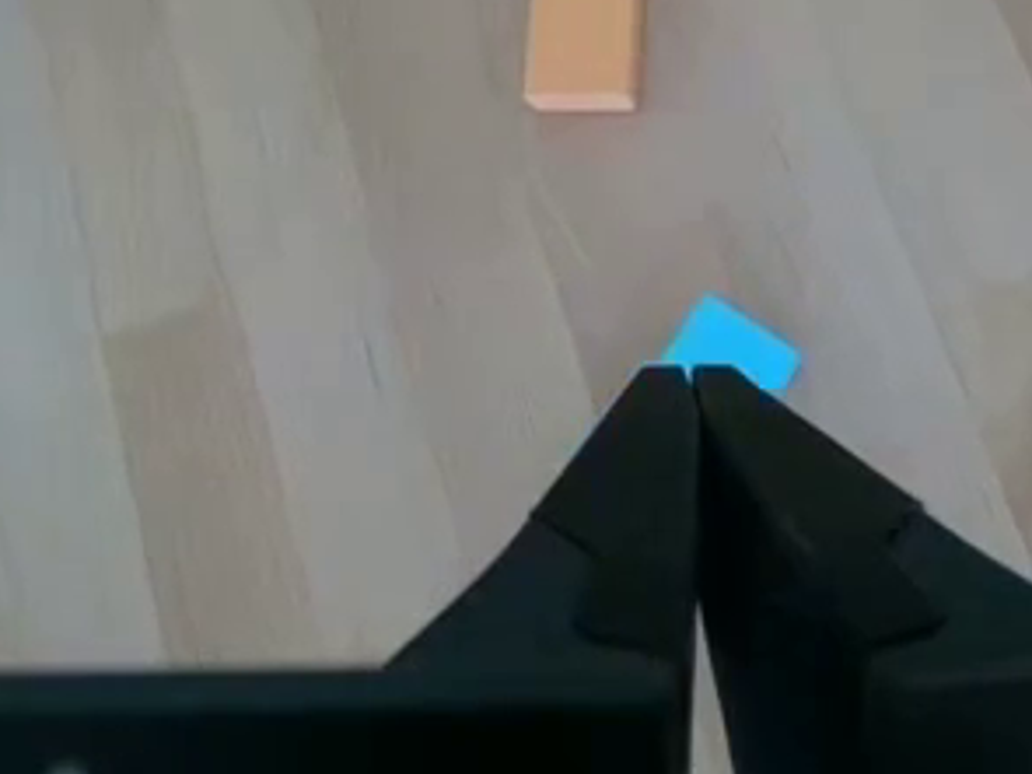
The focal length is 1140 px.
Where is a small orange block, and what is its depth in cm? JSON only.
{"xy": [585, 1], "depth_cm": 32.6}
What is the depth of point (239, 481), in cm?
33.4
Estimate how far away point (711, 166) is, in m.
0.321
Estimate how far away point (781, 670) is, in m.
0.075
